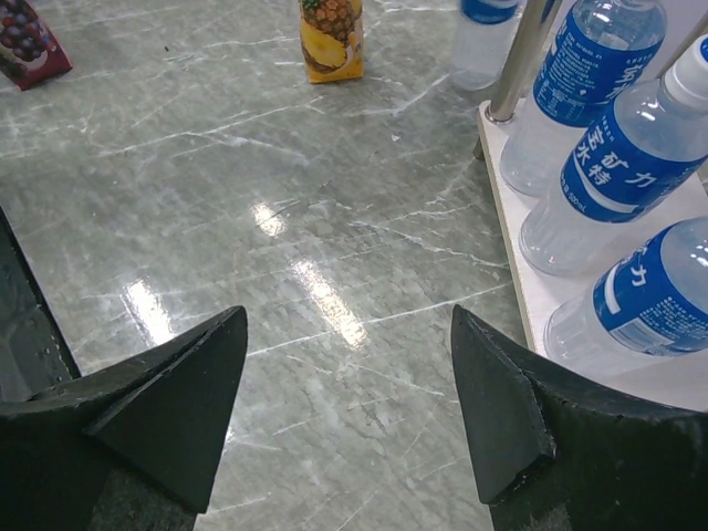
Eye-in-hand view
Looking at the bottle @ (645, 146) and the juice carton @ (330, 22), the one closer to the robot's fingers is the bottle.
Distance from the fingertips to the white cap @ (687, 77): 20.6 cm.
